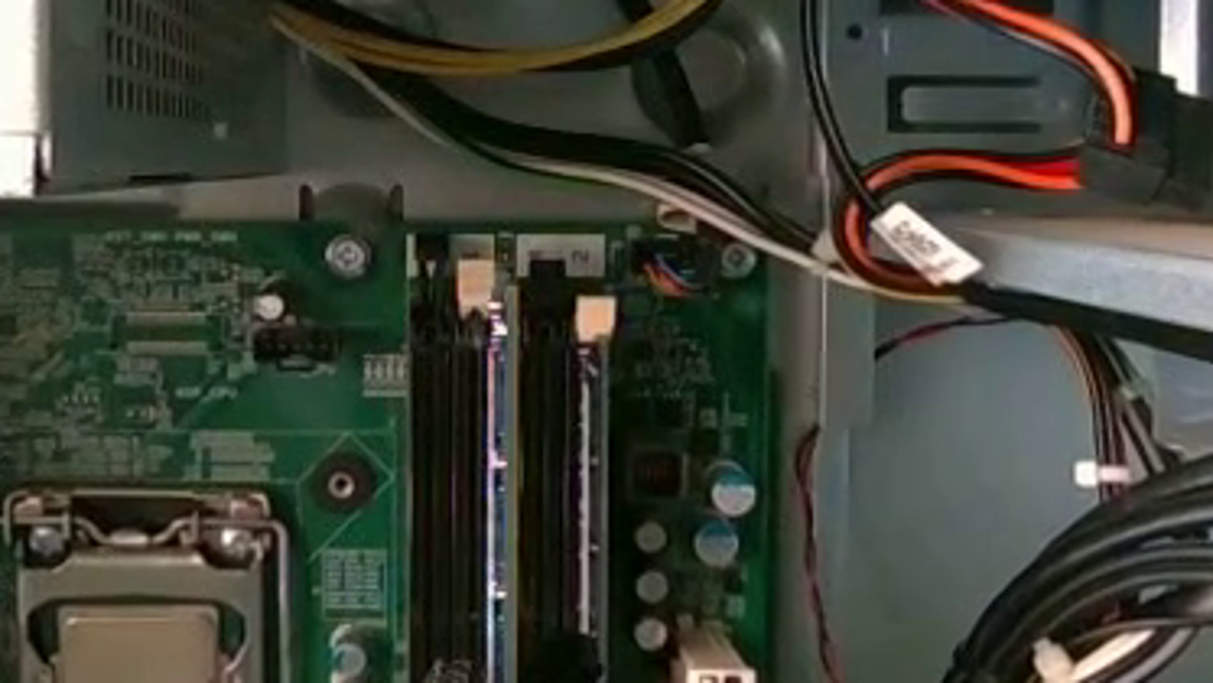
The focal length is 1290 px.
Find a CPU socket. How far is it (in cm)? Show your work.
Pixel: (144, 583)
Endpoints: (21, 661), (268, 661)
Apparent size = 268 − 21 = 247 px
True size ≈ 4.6 cm
Distance from the camera = focal length × true size ÷ apparent size = 1290 × 4.6 ÷ 247 = 24.0 cm
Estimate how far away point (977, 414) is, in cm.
25.7
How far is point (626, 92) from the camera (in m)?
0.251
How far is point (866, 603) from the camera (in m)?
0.258
